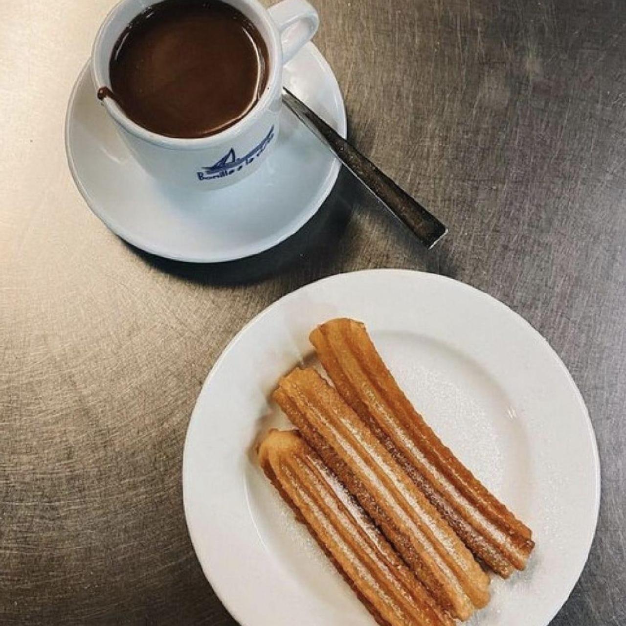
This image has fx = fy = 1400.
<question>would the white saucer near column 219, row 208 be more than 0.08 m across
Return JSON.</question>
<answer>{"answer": true}</answer>
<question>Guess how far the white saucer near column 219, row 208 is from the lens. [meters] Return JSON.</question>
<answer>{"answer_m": 0.694}</answer>
